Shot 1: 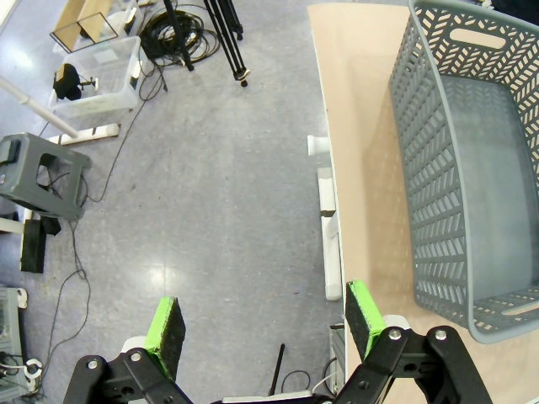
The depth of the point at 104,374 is 8.2 cm.
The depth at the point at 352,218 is 30.9 cm.
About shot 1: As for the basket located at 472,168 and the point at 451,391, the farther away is the basket located at 472,168.
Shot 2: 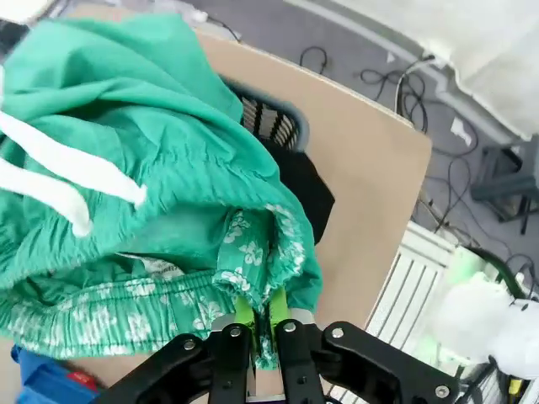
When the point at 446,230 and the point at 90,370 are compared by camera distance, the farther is the point at 446,230.
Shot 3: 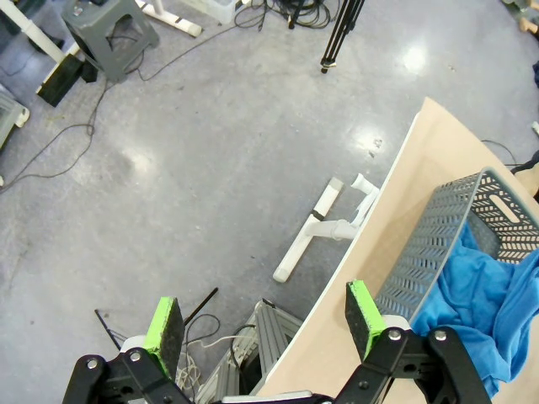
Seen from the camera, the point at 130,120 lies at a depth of 128.5 cm.
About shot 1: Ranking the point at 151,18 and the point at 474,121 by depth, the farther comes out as the point at 151,18.
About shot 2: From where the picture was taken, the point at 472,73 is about 109.4 cm away.
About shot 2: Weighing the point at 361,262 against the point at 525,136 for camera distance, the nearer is the point at 361,262.
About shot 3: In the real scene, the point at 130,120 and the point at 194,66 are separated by 39.3 cm, point to point.
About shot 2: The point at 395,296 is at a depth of 48.4 cm.
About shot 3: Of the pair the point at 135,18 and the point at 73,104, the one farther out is the point at 73,104.
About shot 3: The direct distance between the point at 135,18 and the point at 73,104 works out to 55.0 cm.
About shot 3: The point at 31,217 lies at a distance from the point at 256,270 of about 118.1 cm.
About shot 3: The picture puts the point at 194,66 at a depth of 132.2 cm.
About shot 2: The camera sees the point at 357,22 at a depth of 130.3 cm.
